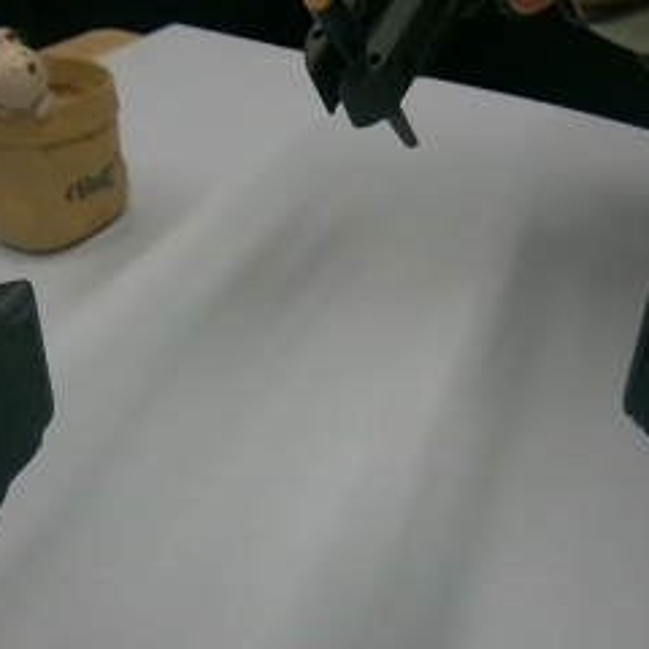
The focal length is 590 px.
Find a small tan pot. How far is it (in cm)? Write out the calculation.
Position in the image: (41, 163)
Edges: (25, 46), (59, 246)
Span in the image = √((59 − 25)² + (246 − 46)²) = 203 px
Real span ≈ 9.7 cm
Distance from the camera = focal length × real span / span in the image = 590 × 9.7 / 203 = 28.2 cm
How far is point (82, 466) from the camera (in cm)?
22.0
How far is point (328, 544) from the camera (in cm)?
20.4
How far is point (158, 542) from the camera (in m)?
0.200
